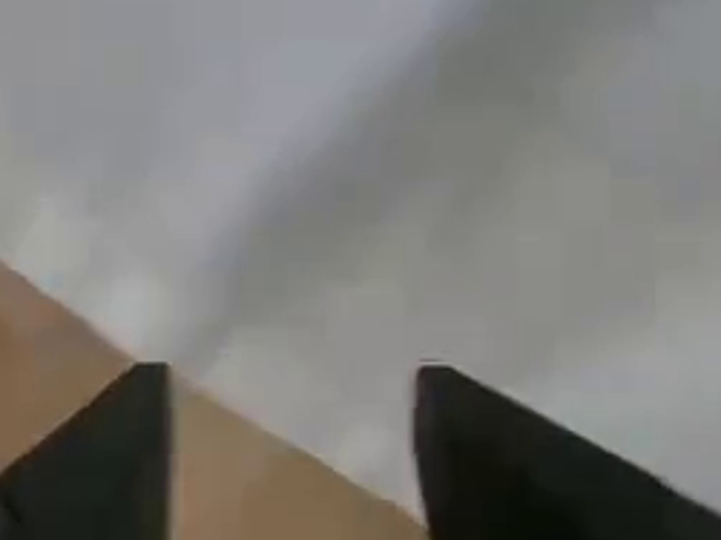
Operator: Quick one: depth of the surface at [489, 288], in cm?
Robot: Looks like 14.3 centimetres.
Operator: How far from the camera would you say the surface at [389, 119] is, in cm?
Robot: Around 12.4 centimetres.
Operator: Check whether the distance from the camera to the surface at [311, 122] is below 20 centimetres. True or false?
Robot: True.
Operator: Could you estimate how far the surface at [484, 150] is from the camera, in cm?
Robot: About 12.9 centimetres from the camera.
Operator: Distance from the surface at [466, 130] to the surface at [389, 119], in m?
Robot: It comes to 0.011 metres.
